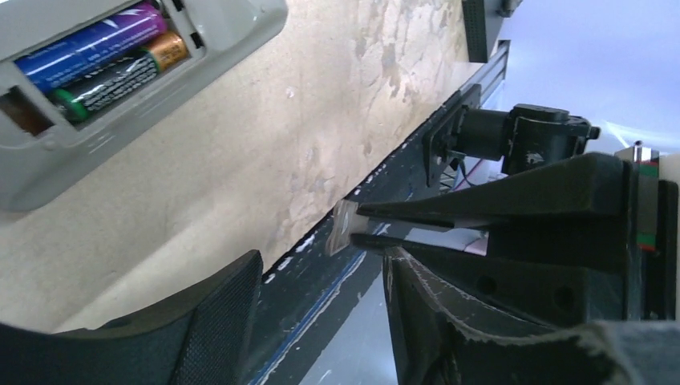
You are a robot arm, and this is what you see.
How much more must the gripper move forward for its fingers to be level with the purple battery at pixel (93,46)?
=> 1.5 centimeters
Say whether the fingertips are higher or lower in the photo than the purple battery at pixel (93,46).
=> lower
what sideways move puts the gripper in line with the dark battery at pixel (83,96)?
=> 6.6 centimeters to the left
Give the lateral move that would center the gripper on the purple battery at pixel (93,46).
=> 6.3 centimeters to the left
